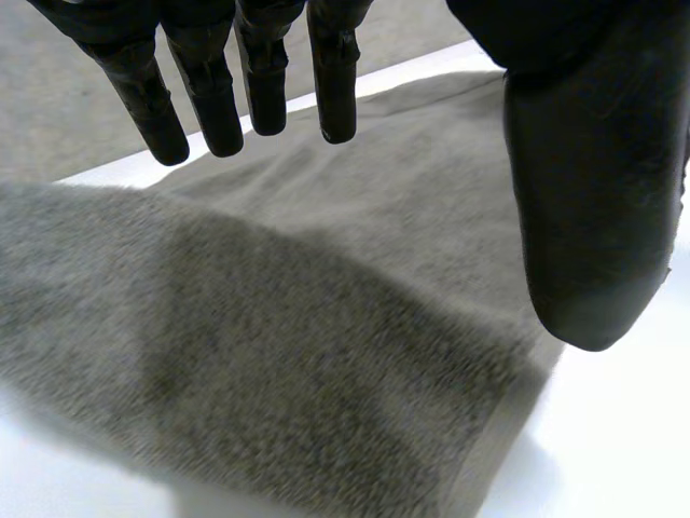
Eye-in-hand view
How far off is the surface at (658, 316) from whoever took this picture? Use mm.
291
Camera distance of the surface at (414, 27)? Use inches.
31.9
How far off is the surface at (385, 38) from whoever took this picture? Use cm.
78.9
